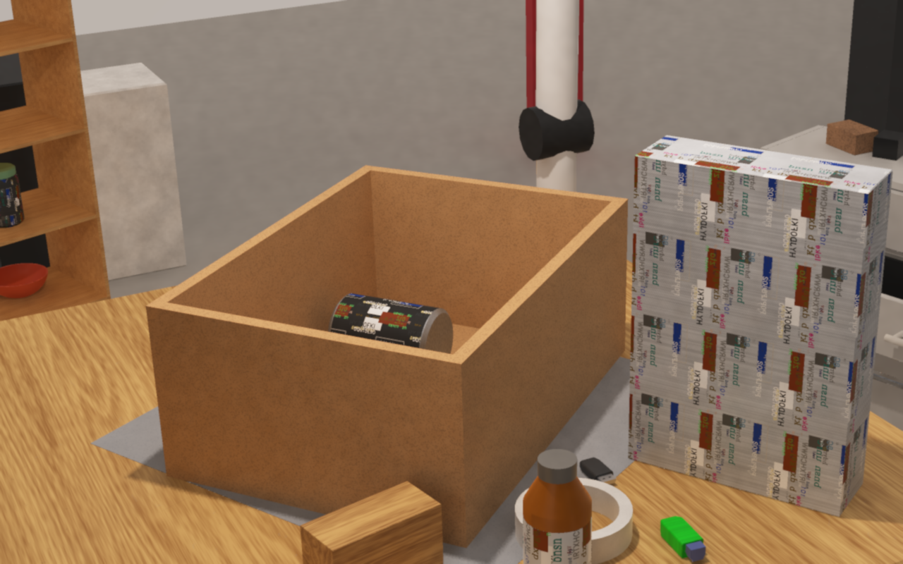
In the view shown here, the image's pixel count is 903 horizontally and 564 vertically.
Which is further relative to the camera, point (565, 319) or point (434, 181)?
point (434, 181)

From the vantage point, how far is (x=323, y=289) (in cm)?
151.5

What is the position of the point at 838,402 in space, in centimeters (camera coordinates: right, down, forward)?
(31.7, 9.8, 119.2)

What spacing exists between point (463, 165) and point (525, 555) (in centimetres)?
296.6

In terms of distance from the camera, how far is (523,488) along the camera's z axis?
50.72 inches

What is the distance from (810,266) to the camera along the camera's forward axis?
1163 mm

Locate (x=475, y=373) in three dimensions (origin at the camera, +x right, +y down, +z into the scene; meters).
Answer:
(0.019, 0.073, 1.166)

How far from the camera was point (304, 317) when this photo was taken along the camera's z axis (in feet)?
4.88

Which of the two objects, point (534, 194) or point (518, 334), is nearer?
point (518, 334)

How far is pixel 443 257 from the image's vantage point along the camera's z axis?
1.57 meters

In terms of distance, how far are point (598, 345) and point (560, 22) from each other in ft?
1.20

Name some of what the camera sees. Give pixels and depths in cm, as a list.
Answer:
- bottle (557, 513): 108.9 cm

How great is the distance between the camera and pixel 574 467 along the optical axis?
3.580 ft

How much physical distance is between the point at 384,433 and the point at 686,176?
325mm

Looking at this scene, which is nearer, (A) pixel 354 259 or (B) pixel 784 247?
(B) pixel 784 247

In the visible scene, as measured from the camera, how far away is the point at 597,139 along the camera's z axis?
13.847 feet

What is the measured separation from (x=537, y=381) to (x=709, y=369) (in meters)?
0.15

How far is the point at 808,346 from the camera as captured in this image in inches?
46.83
